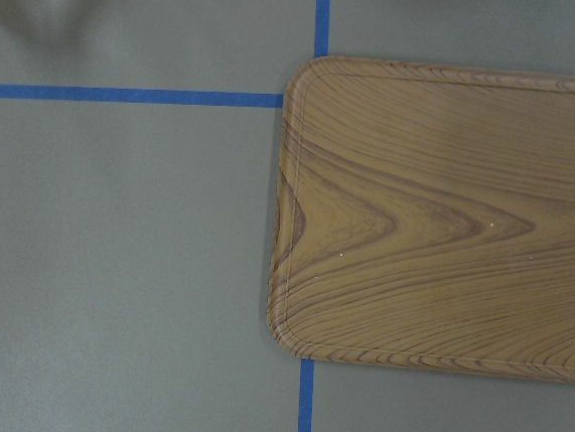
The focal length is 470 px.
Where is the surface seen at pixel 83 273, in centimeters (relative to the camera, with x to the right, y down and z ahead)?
(-15.0, 4.2, 34.2)

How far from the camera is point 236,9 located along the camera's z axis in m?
0.337

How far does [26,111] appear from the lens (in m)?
0.340

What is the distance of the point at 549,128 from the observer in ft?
1.060

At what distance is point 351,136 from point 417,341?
151mm

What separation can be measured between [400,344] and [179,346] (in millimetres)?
160

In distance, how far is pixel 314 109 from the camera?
0.326 meters

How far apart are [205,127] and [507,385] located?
11.36 inches

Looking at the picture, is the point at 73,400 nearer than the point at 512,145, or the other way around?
the point at 512,145

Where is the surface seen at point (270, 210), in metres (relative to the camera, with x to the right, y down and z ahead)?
(-0.012, -0.004, 0.340)

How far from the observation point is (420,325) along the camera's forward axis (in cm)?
32.7

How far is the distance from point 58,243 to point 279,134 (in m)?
0.180

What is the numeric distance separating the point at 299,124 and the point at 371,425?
0.225 m

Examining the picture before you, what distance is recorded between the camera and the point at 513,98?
32.3 centimetres

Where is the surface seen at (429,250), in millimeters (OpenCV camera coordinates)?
(98, 24, 325)

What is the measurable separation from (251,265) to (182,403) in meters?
0.115

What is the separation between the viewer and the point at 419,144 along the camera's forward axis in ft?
1.063

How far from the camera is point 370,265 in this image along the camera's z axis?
325 mm

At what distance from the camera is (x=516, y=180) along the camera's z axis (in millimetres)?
324
